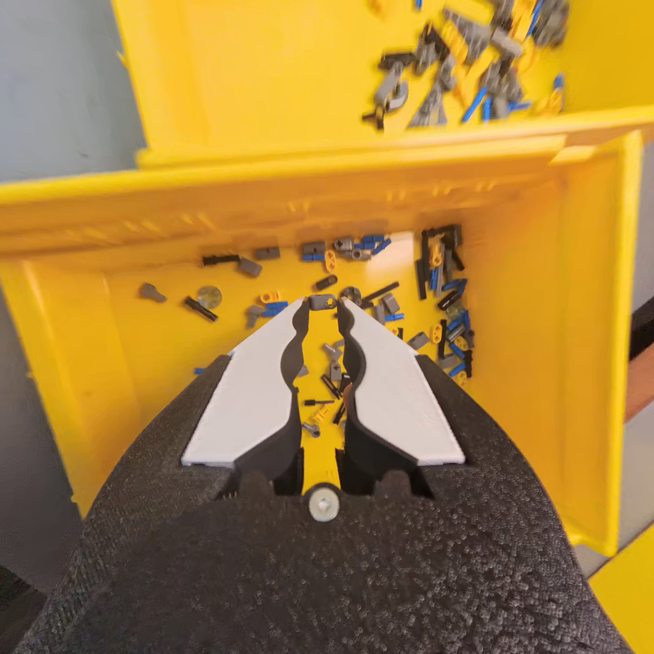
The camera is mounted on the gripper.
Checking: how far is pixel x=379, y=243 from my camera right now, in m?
That's 0.204 m.
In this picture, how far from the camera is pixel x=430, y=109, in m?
About 0.188 m from the camera.
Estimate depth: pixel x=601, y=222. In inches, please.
Maybe 5.1 in.
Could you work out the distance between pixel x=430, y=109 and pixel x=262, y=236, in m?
It's about 0.147 m.
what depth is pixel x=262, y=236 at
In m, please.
The camera is 0.164 m from pixel x=262, y=236.
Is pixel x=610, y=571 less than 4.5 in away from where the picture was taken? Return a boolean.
false
